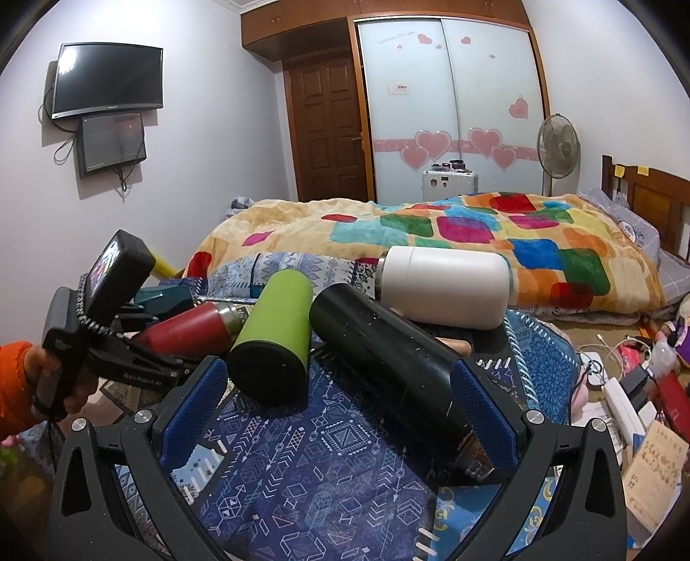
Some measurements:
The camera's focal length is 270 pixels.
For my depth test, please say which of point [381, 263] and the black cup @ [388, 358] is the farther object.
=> point [381, 263]
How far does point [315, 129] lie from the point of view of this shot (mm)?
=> around 2449 mm
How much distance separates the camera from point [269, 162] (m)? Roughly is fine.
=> around 2.38 m
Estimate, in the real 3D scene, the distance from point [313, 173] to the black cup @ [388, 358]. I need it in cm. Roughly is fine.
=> around 283 cm
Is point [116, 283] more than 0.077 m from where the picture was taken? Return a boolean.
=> true
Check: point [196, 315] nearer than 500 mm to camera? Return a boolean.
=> true
